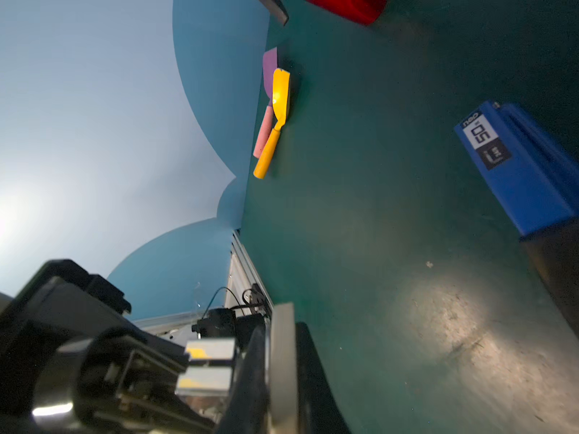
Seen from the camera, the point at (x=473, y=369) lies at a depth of 20.5 cm.
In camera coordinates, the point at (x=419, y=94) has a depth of 22.9 cm.
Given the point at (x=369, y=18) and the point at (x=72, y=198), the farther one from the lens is the point at (x=72, y=198).
